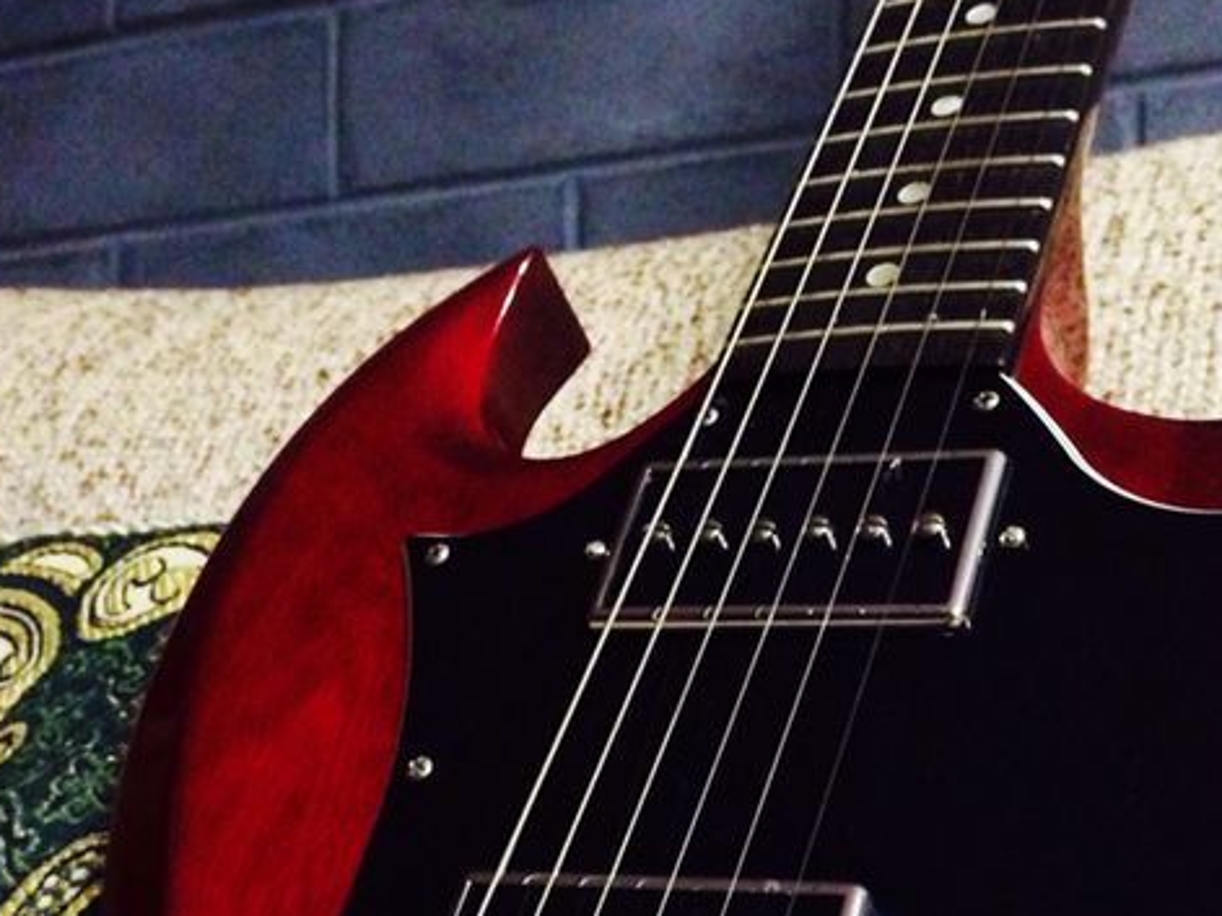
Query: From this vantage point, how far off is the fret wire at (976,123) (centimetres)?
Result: 79.2 centimeters.
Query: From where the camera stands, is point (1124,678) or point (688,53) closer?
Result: Point (1124,678) is in front.
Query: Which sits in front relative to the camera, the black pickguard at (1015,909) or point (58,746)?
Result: The black pickguard at (1015,909) is nearer the lens.
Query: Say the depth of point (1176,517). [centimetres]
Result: 64.9 centimeters from the camera.
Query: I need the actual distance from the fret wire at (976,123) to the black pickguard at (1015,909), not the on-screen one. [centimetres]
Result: It comes to 25.9 centimeters.
